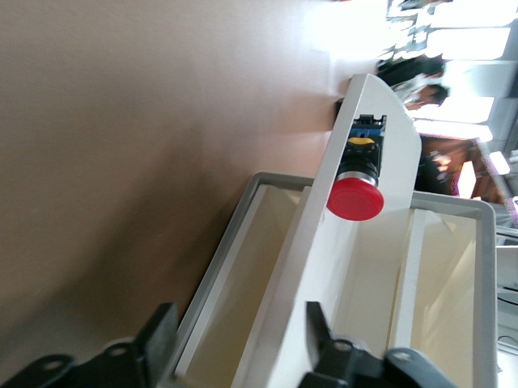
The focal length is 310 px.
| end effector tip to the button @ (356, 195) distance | 4 in |
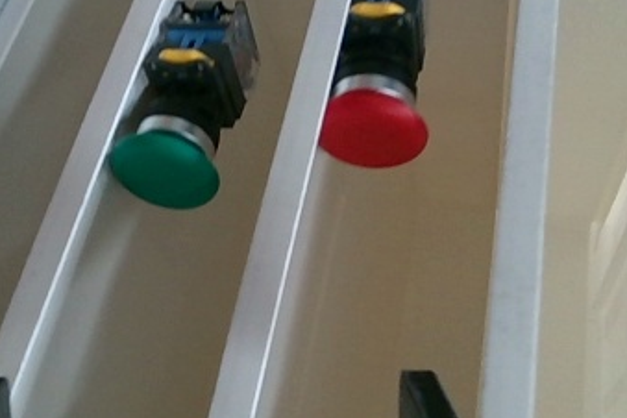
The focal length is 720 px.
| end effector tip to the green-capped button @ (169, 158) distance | 3 in |
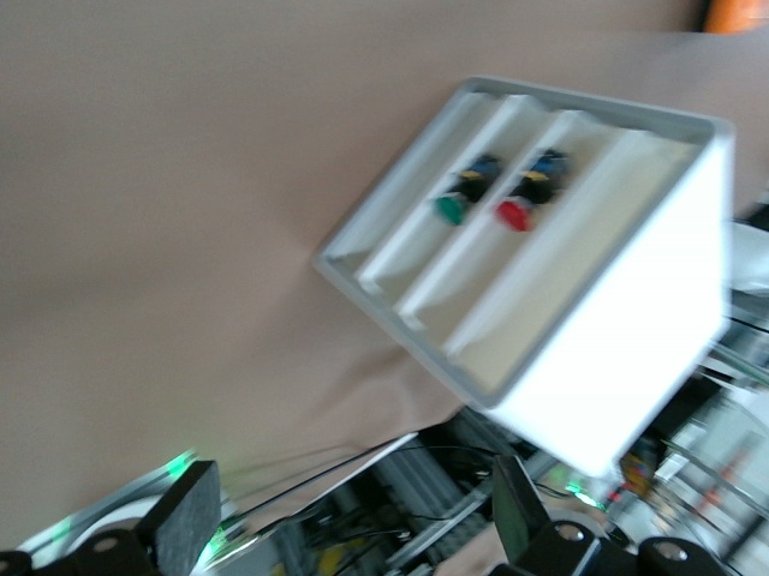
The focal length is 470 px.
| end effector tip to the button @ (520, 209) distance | 12 in |
